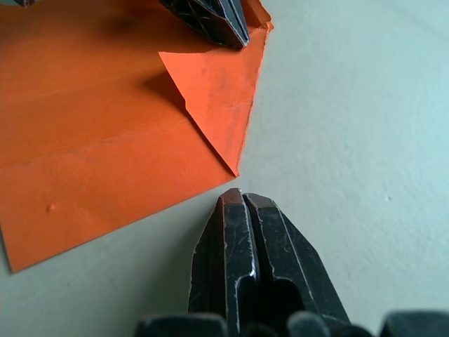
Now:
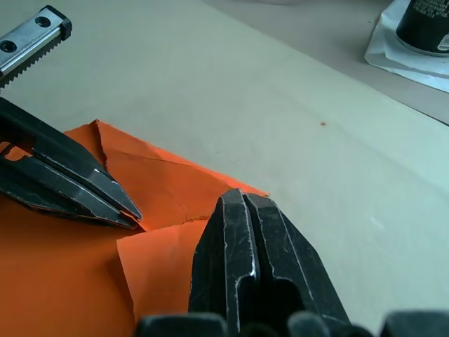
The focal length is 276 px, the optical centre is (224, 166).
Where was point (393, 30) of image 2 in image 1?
out of view
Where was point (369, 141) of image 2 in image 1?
out of view
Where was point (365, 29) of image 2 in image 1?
out of view
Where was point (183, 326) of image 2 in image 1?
on the gripper
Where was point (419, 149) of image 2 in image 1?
out of view
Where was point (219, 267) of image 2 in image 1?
on the gripper
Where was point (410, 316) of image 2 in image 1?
on the gripper
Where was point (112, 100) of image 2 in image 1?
out of view
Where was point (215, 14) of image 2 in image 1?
out of view
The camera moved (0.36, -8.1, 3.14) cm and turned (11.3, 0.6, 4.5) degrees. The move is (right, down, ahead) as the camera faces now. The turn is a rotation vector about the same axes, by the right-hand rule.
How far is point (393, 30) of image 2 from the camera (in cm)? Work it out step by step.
In image 1: out of view, so can't triangulate
Depth ≈ 25.4 cm
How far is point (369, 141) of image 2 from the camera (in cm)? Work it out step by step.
In image 1: out of view, so can't triangulate
Depth ≈ 17.4 cm
